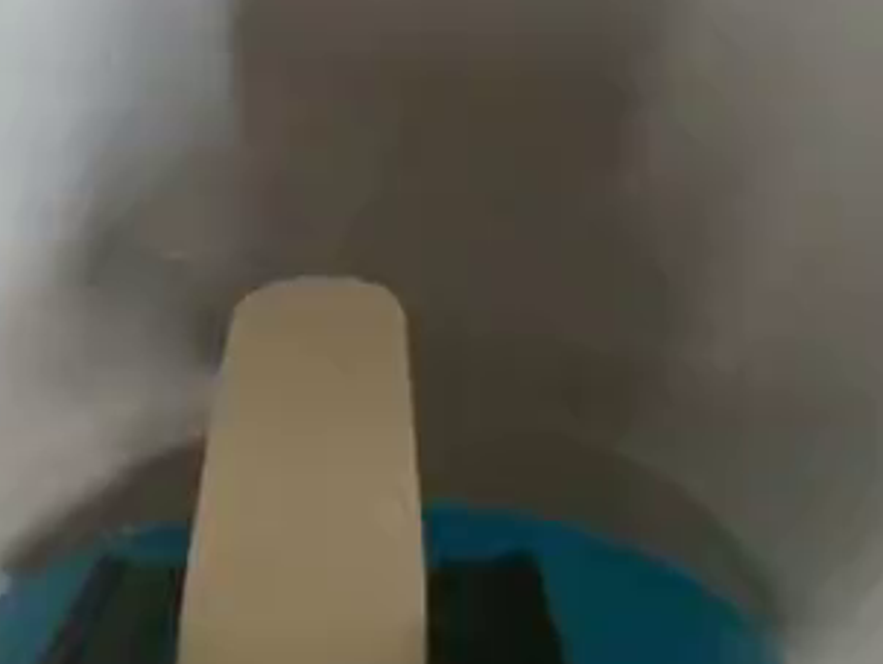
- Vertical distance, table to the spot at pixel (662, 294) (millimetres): 0
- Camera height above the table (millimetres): 185
